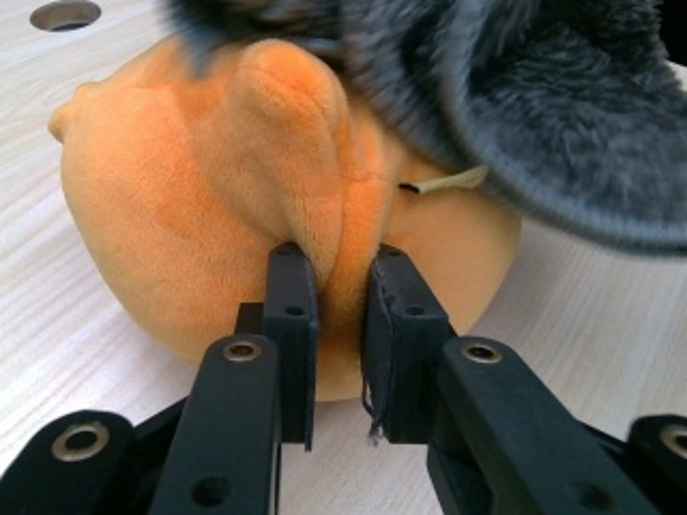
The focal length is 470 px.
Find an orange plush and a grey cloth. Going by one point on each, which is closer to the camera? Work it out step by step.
Orange plush: at (232, 162), depth ≈ 9.7 cm
Grey cloth: at (522, 86), depth ≈ 12.2 cm
Comparison: 9.7 < 12.2
Closer: orange plush
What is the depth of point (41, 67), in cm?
29.6
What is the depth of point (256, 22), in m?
0.10
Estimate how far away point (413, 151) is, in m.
0.10
